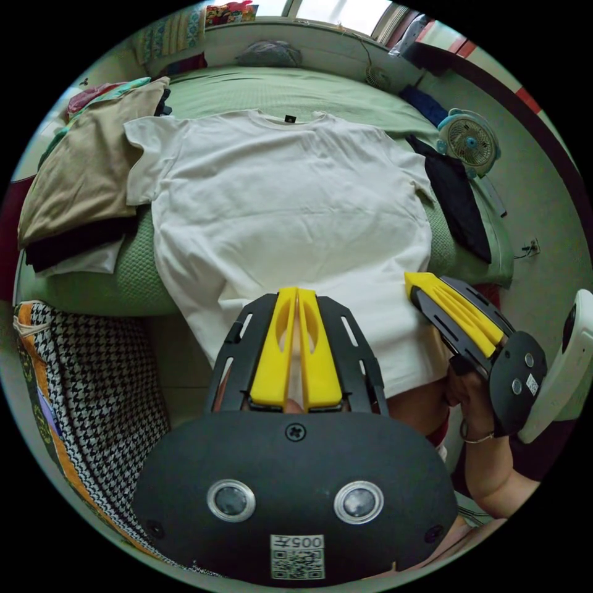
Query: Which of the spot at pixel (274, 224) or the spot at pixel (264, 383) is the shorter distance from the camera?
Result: The spot at pixel (264, 383), by the look of it.
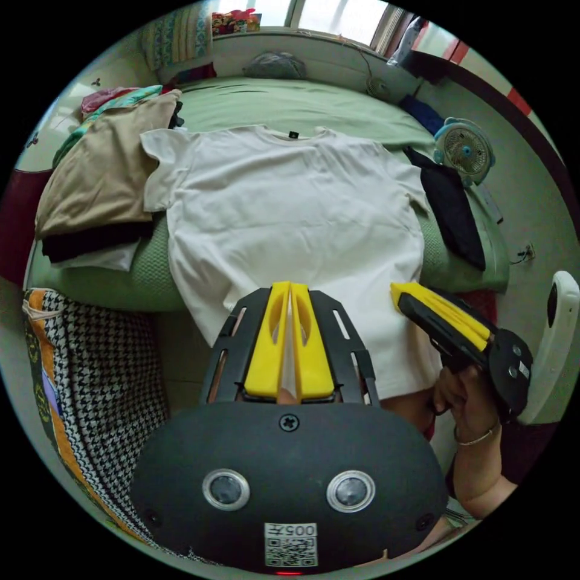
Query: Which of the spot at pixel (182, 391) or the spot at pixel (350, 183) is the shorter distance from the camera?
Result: The spot at pixel (350, 183), by the look of it.
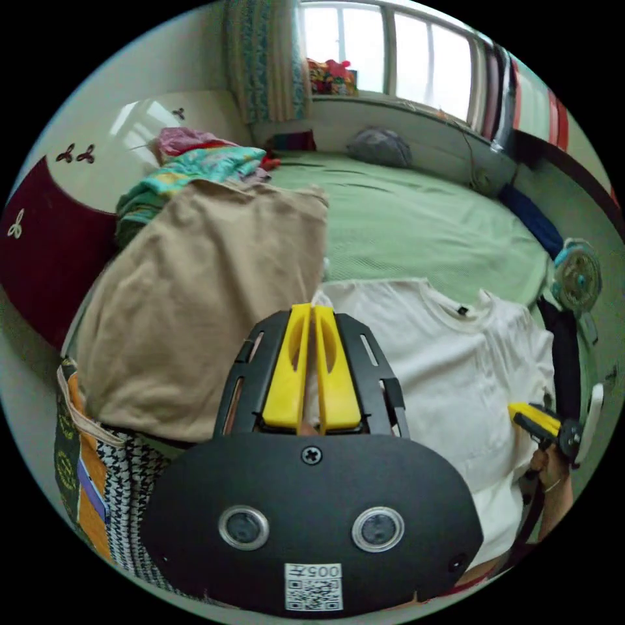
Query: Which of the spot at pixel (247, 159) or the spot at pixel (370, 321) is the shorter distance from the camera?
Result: The spot at pixel (370, 321), by the look of it.
